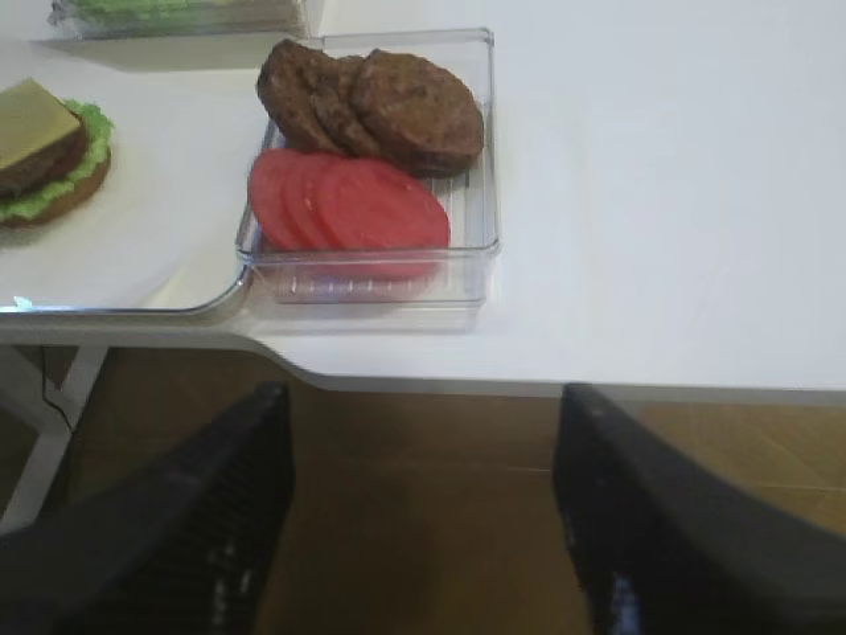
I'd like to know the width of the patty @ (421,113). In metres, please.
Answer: 0.085
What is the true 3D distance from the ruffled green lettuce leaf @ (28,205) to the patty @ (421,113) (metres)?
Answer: 0.242
